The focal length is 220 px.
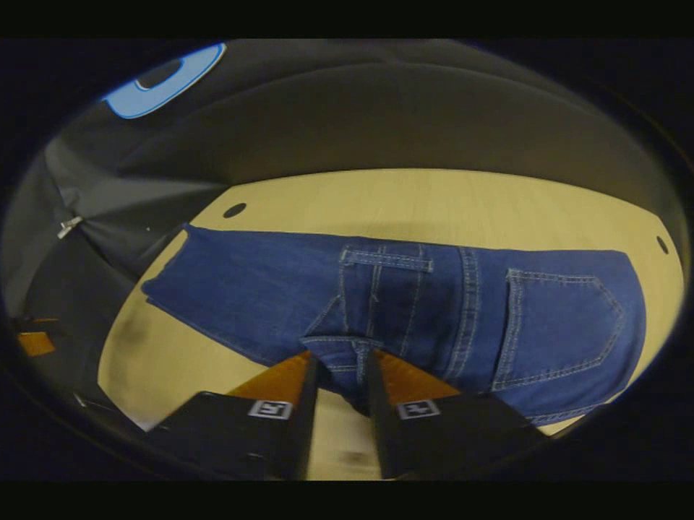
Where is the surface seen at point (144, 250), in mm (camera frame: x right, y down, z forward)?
(-503, -45, 359)

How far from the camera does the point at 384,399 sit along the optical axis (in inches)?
3.10

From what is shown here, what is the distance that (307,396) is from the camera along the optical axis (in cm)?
8.2

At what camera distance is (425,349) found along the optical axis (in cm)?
14.0

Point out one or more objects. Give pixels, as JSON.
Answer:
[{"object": "jeans", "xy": [400, 302]}]

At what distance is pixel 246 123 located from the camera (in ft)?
0.820

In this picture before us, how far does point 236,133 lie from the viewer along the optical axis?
266mm

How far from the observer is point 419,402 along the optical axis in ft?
0.225

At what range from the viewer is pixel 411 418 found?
0.056m

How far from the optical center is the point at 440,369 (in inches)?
5.00

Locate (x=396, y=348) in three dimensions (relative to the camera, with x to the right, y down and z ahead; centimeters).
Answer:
(3.8, 7.2, 14.5)
